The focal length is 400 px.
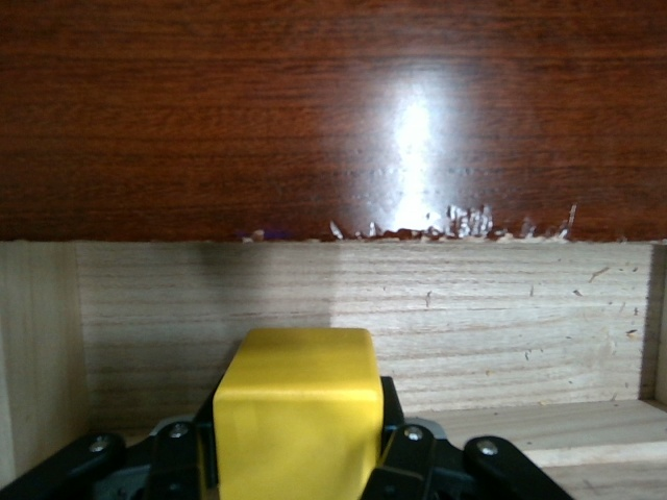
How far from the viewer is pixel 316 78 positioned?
0.357ft

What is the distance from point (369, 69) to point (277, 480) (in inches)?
4.80

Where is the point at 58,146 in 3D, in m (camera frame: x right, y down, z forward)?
(-0.072, -0.027, 0.103)

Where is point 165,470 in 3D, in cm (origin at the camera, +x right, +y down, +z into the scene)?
(-4.1, 5.2, 9.5)

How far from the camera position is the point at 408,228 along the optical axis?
11.5 cm

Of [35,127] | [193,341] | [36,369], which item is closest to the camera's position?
[35,127]

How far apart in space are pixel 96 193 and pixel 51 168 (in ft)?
0.041

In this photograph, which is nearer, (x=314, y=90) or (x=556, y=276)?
(x=314, y=90)

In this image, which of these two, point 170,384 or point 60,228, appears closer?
point 60,228

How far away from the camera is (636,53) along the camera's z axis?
12.0 cm

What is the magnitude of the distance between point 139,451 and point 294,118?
100mm

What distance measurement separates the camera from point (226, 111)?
107 millimetres

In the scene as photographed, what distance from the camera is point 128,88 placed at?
0.104 meters

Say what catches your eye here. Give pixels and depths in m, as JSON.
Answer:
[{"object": "yellow block", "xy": [298, 410], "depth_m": 0.116}]

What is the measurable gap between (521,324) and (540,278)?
1.04 inches

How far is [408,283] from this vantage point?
205mm

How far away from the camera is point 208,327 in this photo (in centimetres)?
19.7

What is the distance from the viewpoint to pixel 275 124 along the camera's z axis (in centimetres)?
10.9
